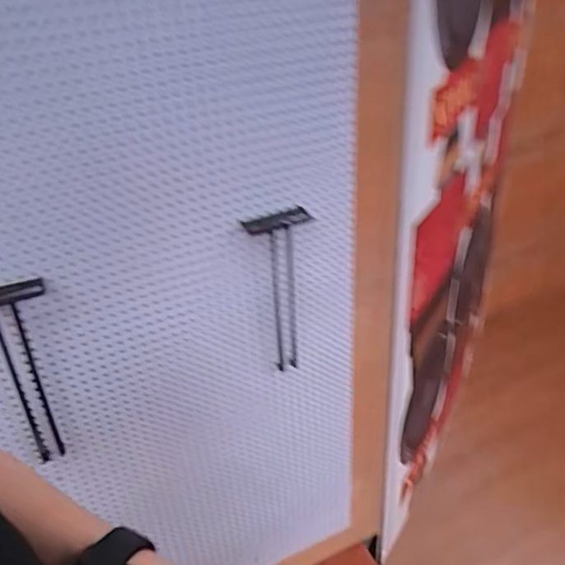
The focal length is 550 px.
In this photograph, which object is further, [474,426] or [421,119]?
[474,426]

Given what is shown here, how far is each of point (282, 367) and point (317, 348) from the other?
74mm

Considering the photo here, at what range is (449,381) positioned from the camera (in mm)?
1650

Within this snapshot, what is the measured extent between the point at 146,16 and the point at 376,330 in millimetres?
691

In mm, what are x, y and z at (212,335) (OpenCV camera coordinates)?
(-114, 87, 897)

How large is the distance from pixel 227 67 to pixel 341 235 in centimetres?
32.9

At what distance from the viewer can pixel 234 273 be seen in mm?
859

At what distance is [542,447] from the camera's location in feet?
6.437

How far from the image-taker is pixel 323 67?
76.2 centimetres

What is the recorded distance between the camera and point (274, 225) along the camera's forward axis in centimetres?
82.6

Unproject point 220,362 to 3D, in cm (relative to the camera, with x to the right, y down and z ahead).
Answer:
(-10.5, 13.6, 93.0)

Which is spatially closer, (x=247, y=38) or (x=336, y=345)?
(x=247, y=38)

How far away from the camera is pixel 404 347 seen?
3.855 feet

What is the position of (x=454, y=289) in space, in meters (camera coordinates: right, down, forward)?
(0.440, 0.018, 1.407)

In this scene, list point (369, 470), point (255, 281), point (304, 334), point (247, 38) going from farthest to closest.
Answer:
point (369, 470)
point (304, 334)
point (255, 281)
point (247, 38)

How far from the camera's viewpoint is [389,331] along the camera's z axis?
1.098m

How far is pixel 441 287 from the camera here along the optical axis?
49.94 inches

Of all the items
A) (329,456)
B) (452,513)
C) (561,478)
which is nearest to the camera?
(329,456)

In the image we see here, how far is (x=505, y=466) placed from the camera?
1852mm

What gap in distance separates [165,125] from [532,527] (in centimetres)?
160.7

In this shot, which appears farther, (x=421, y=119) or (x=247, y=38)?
(x=421, y=119)

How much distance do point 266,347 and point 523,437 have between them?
1459 mm

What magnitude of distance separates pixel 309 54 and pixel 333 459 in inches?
33.80
